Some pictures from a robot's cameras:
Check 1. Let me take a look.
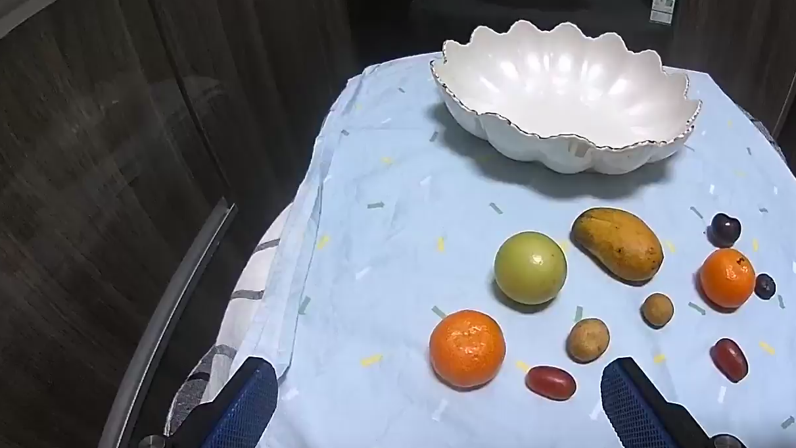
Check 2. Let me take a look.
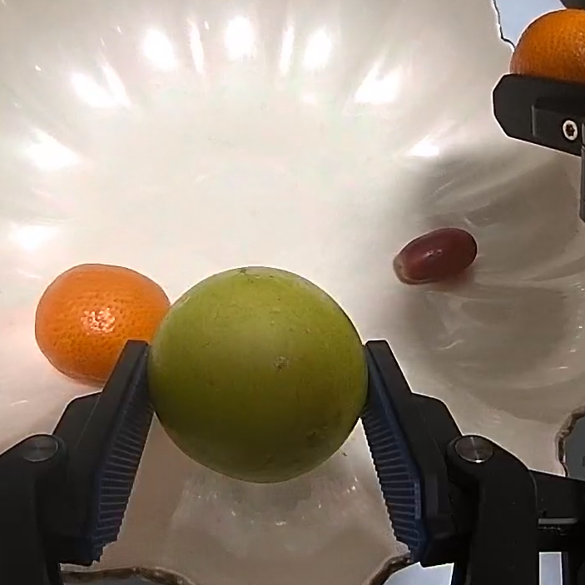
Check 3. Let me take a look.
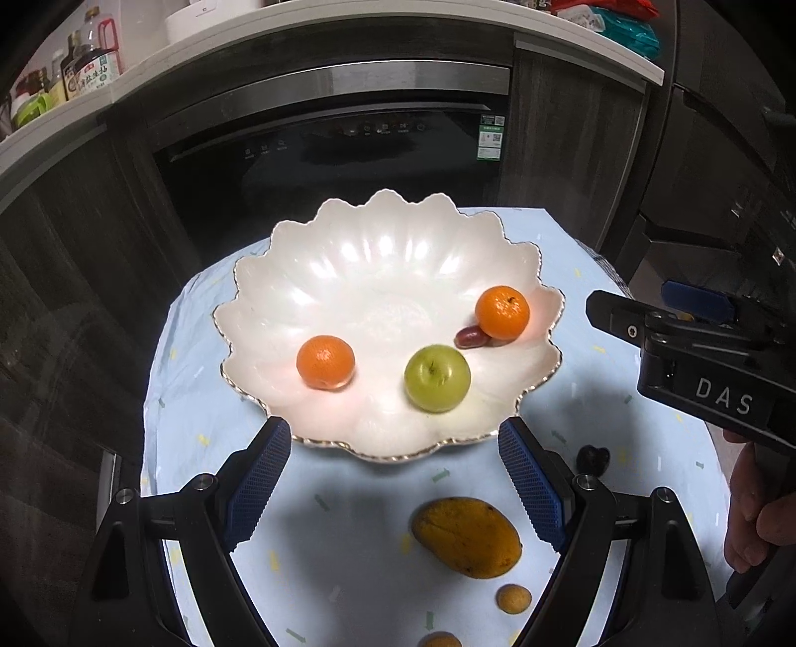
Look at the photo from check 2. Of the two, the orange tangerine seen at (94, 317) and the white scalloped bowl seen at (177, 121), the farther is the white scalloped bowl.
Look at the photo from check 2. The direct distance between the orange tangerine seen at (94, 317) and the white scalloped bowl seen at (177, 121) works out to 12.1 centimetres.
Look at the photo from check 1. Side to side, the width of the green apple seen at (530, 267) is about 4.8 centimetres.
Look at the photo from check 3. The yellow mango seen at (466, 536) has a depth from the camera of 15.2 centimetres.
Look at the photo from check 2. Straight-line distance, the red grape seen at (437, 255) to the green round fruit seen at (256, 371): 11.9 centimetres.
